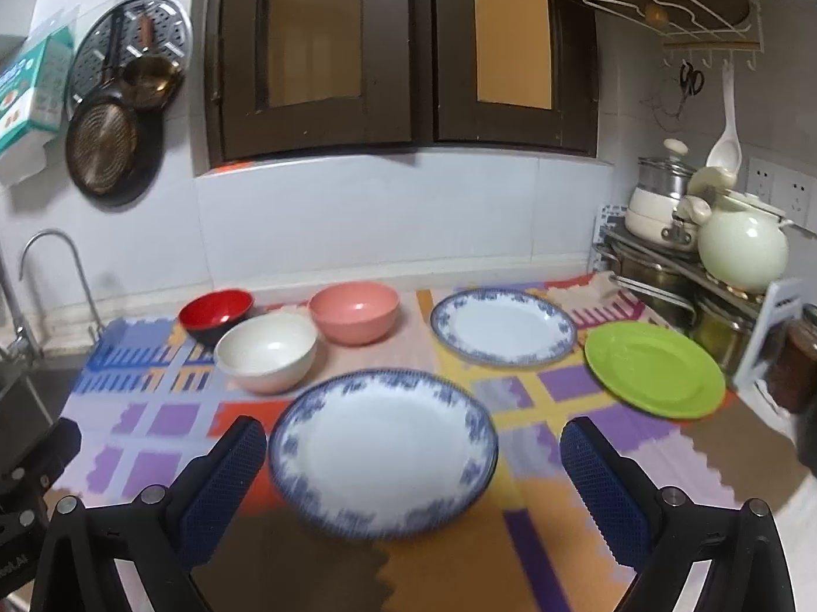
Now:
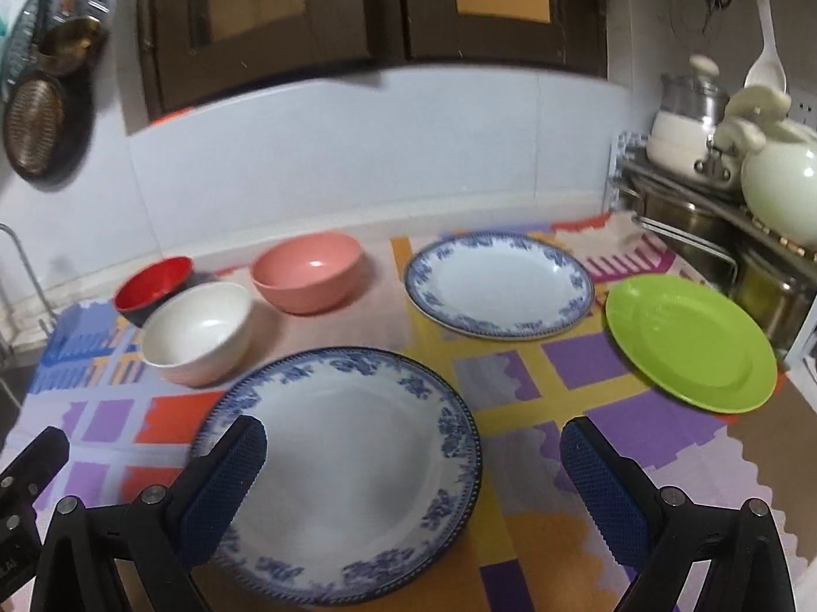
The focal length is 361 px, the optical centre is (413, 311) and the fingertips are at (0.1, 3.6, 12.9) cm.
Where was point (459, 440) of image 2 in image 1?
[481, 431]
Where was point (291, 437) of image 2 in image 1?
[353, 431]
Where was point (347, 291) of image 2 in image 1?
[386, 329]
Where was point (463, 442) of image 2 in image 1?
[484, 432]
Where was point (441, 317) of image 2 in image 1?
[460, 352]
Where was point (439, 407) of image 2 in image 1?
[465, 410]
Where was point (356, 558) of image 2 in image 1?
[413, 508]
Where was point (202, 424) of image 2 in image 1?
[278, 421]
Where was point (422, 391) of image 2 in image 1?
[451, 399]
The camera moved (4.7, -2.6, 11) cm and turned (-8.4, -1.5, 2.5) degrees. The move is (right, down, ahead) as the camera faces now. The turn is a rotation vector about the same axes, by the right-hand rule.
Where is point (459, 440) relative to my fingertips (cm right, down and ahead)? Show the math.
In image 1: (481, 431)
Lens distortion: small
With the camera's turn undone = (481, 431) rotated by (8.4, 1.5, -2.5) degrees = (492, 372)
Parallax in y = 372 - 440 = -68 px
Pixels from centre = 372 - 311 = 61 px
Depth = (focal length · move down - pixels from centre · move ahead) / parallax = (361 · (-2.6) - 61 · 11) / (-68) = (-938.6 - 671) / (-68) = -1609.6 / (-68) = 23.7 cm
Right of the camera ≈ 3.2 cm
Down from the camera ≈ 9.0 cm
Offset = (right, down, depth) - fingertips = (3.2, 9.0, 23.7) - (0.1, 3.6, 12.9) = (3.1, 5.4, 10.8) cm
Between the fingers? no
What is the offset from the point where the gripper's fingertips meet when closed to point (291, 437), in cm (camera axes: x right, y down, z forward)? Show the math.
In image 1: (353, 431)
Lens distortion: too large to triangulate
Depth by eye ≈ 25.6 cm
Right of the camera ≈ -9.4 cm
Down from the camera ≈ 9.8 cm
Offset = (right, down, depth) - fingertips = (-9.4, 9.8, 25.6) - (0.1, 3.6, 12.9) = (-9.5, 6.2, 12.7) cm
Between the fingers? no
